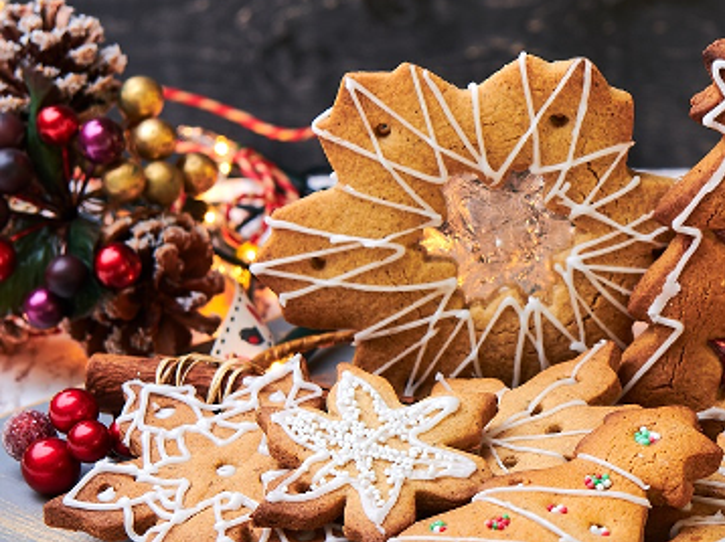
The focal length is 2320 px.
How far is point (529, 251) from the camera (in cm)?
70.1
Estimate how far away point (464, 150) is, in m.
0.680
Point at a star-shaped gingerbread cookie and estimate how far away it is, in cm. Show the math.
Pixel: (195, 490)
Endpoints: (61, 528), (318, 395)
Apparent size = √((318 - 61)² + (528 - 395)²) = 289 px
True size ≈ 8.1 cm
Distance = focal length × true size / apparent size = 2320 × 8.1 / 289 = 65.0 cm
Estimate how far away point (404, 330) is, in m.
0.693
